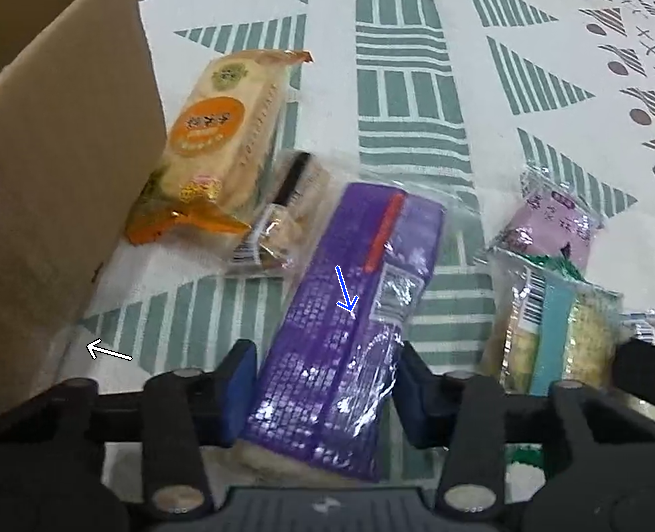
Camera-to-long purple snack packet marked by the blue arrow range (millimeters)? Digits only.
156
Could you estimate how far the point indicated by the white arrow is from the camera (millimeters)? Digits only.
159
